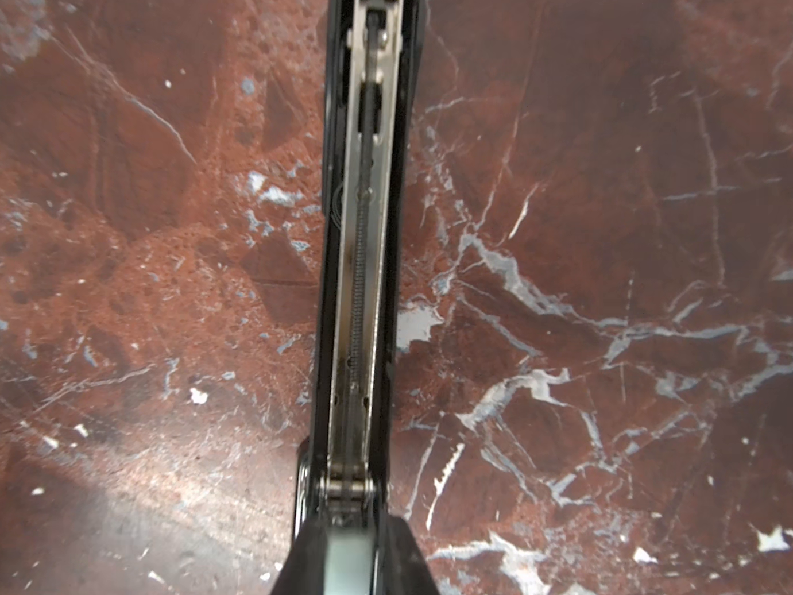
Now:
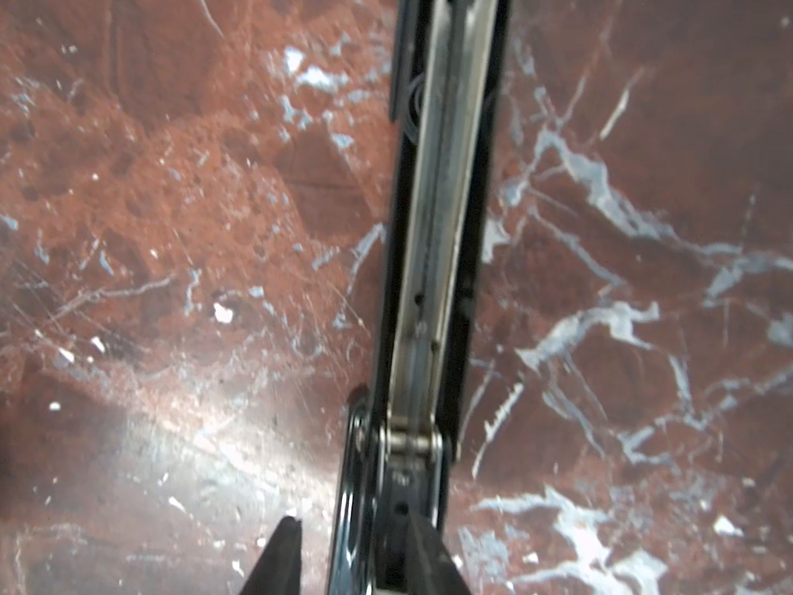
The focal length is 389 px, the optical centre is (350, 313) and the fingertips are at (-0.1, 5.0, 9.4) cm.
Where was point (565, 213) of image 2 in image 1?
[487, 298]
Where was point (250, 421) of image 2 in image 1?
[225, 492]
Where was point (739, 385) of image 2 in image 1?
[639, 433]
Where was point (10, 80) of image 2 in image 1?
[5, 201]
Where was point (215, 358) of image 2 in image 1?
[191, 437]
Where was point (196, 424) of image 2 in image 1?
[174, 499]
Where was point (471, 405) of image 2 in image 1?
[421, 464]
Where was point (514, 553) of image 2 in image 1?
out of view
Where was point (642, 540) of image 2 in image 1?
[576, 575]
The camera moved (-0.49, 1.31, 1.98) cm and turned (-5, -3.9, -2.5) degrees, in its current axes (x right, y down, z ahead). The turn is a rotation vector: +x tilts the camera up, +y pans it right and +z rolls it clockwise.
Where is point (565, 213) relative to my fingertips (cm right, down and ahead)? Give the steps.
Same point in image 1: (487, 298)
Lens distortion: small, but non-square pixels can throw off triangulation
Depth by eye ≈ 11.4 cm
Right of the camera ≈ 6.3 cm
Down from the camera ≈ -2.7 cm
Offset = (right, down, depth) - fingertips = (6.3, -2.7, 11.4) - (-0.1, 5.0, 9.4) = (6.4, -7.7, 2.0) cm
Between the fingers? no
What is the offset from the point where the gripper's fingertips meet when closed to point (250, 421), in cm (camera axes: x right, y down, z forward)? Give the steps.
Same point in image 1: (225, 492)
Lens distortion: small, but non-square pixels can throw off triangulation
Depth by eye ≈ 12.6 cm
Right of the camera ≈ -3.2 cm
Down from the camera ≈ 3.3 cm
Offset = (right, down, depth) - fingertips = (-3.2, 3.3, 12.6) - (-0.1, 5.0, 9.4) = (-3.1, -1.7, 3.2) cm
Between the fingers? no
